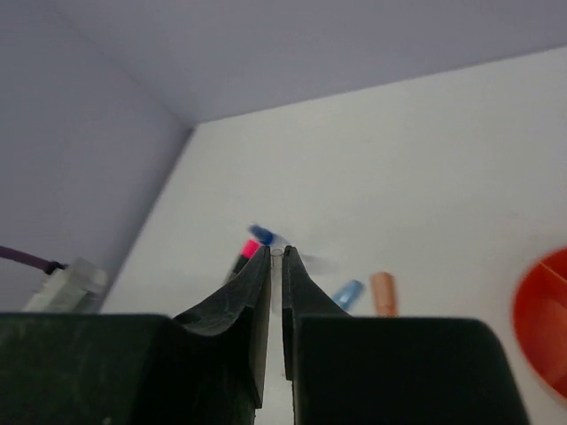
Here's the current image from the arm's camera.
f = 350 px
Query: Which lies at a shorter distance from the camera: the spot at (245,261) or the spot at (502,305)?
Result: The nearer one is the spot at (502,305).
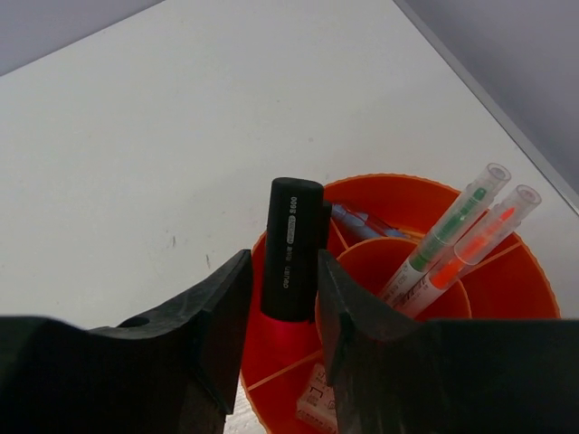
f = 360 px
Query: Which lies at a shorter distance from the camera: the spot at (374,229) or the spot at (164,33)?
Result: The nearer one is the spot at (374,229).
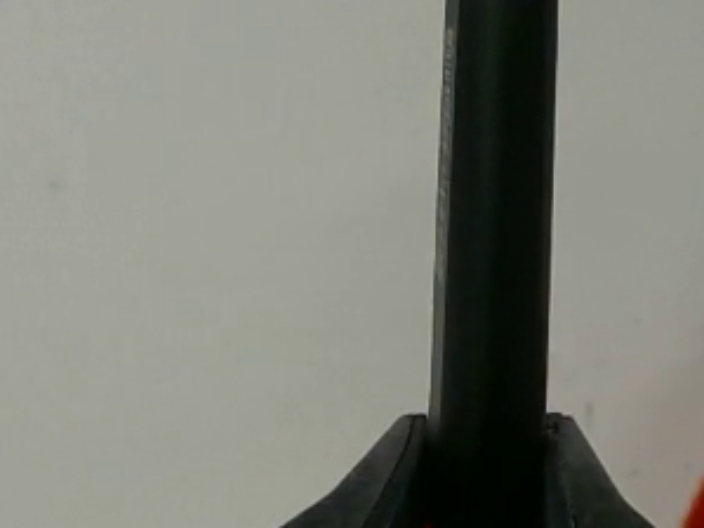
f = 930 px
Query: Which lies at a shorter distance from the camera: the spot at (274,201) or the spot at (465,411)?
Result: The nearer one is the spot at (465,411).
